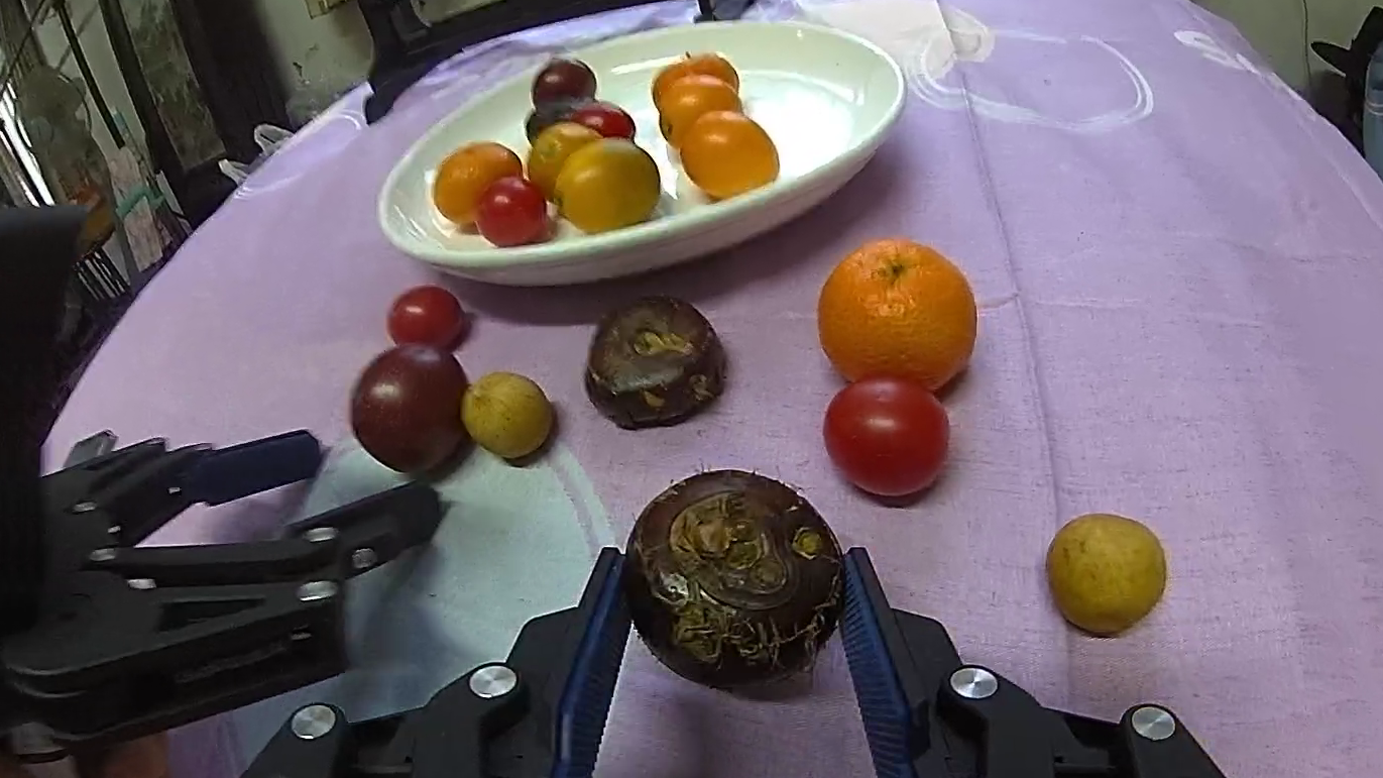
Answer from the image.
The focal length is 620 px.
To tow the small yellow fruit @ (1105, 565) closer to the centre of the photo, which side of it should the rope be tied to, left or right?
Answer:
Left.
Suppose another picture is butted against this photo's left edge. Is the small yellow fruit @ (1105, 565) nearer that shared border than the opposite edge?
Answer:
No.
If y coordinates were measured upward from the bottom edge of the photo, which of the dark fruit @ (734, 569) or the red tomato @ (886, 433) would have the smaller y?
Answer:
The dark fruit.
